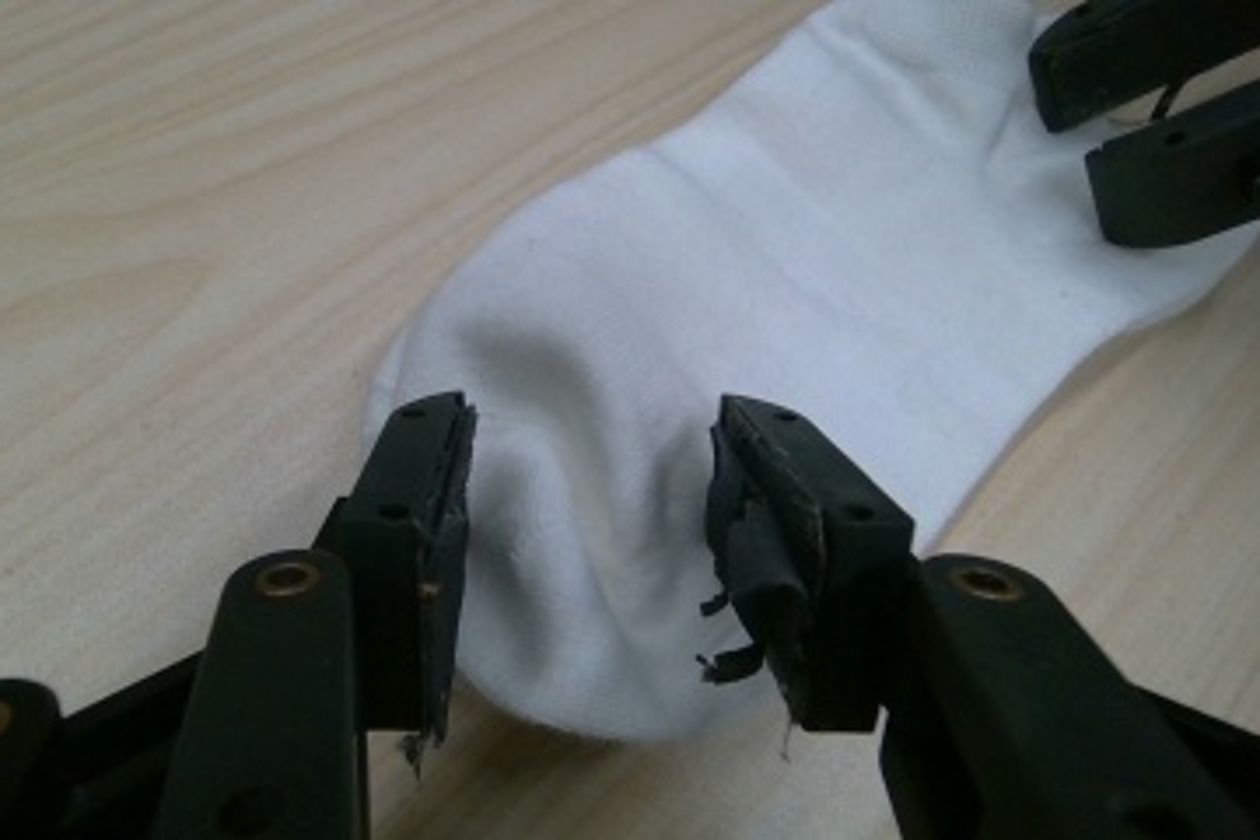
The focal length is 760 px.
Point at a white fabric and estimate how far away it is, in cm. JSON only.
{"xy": [834, 257], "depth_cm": 13.1}
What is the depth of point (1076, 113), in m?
0.159
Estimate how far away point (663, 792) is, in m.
0.102
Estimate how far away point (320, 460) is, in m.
0.117
